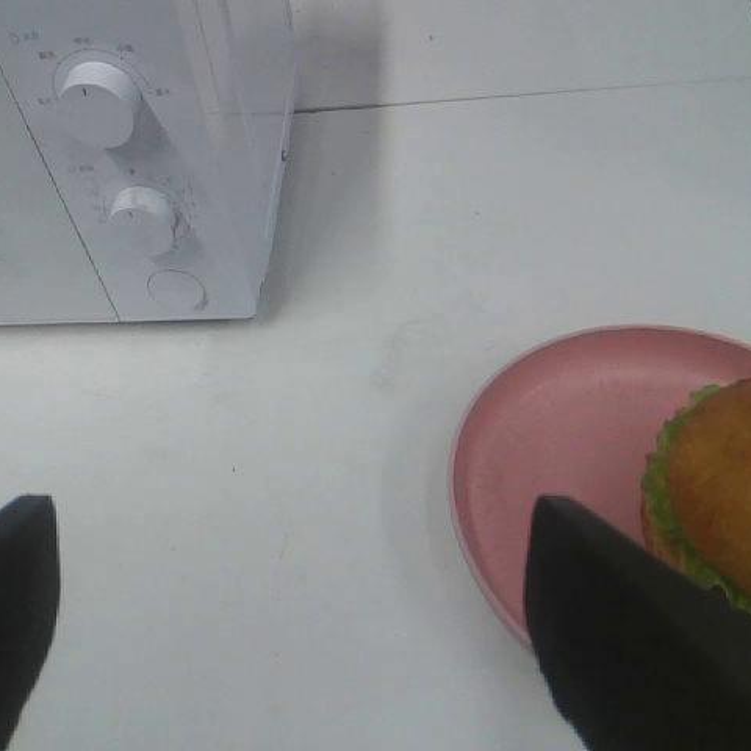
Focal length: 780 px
If you stood in front of the camera facing into its lens, which hand would be on the side of the burger at column 739, row 485: left or right? -> left
If the camera wanted to lean toward the burger at column 739, row 485, which way would it lean, right or left? -> right
